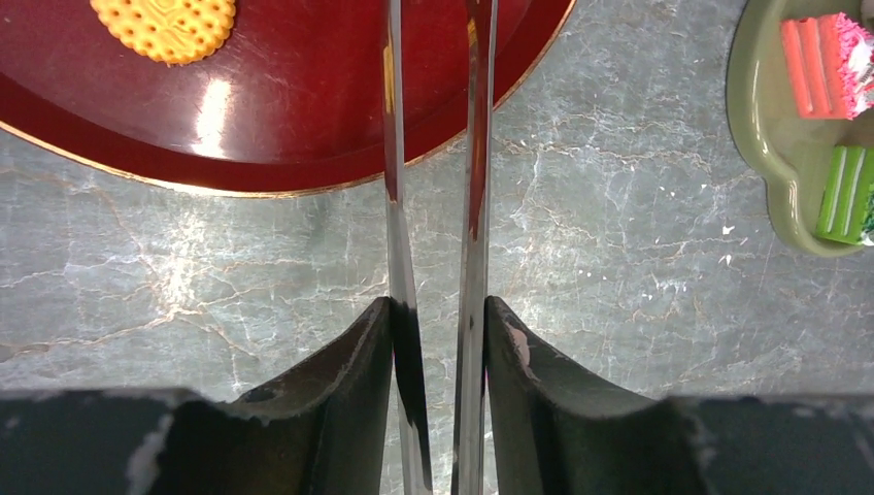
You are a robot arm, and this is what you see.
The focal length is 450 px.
Seen from the wrist camera, should the robot steer its gripper right or left to approach the green cake at (x=845, y=191)?
A: right
B: left
A
If the gripper must move toward the green cake at (x=845, y=191), should it shift left or right in the camera image?
A: left
B: right
B
Would it be wrong to say the gripper is to the right of the pink cake at (x=819, y=68) in the wrist camera image?
A: no
B: yes
B
To touch the round cookie at (x=165, y=21), would the camera have to travel farther than the green cake at (x=845, y=191) is from it?
A: yes
B: no
B
